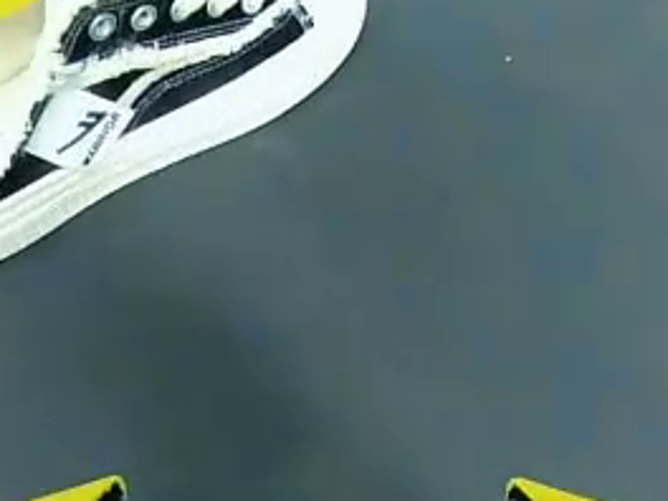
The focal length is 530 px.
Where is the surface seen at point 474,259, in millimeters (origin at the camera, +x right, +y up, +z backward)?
(68, -4, -250)

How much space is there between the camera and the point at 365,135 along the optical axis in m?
0.27

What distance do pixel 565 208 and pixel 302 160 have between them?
0.14 metres

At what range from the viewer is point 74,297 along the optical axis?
0.21 m

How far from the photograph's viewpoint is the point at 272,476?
0.20 m

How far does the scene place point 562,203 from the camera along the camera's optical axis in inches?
10.69

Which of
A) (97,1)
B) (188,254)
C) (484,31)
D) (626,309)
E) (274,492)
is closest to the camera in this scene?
(97,1)

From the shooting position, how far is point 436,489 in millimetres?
210

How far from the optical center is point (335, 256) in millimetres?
240

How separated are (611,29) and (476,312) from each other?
0.872 ft

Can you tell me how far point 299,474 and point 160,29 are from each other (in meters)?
0.19

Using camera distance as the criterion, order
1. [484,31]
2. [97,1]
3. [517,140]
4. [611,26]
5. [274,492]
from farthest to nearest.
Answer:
[611,26] > [484,31] > [517,140] > [274,492] > [97,1]

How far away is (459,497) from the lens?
21.0 cm

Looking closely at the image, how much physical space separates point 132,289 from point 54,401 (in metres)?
0.06

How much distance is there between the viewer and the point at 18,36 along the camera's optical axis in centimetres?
18.0

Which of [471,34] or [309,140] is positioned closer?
[309,140]

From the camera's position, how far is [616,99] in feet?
1.02

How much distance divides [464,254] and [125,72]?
6.76 inches

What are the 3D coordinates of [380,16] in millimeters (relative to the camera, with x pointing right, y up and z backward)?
(29, 142, -299)

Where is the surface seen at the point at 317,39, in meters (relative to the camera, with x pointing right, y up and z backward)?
(-0.007, 0.101, -0.240)

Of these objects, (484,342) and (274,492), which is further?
(484,342)

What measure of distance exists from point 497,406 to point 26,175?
22.6 centimetres

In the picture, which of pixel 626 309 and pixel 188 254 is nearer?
pixel 188 254
